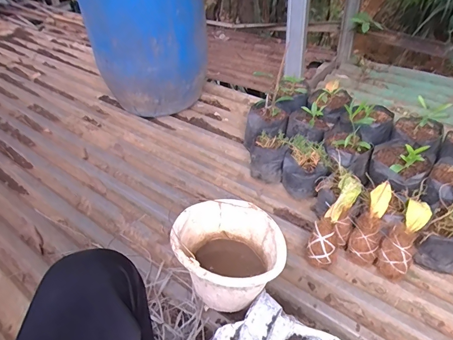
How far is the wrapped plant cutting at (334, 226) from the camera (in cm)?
88.7
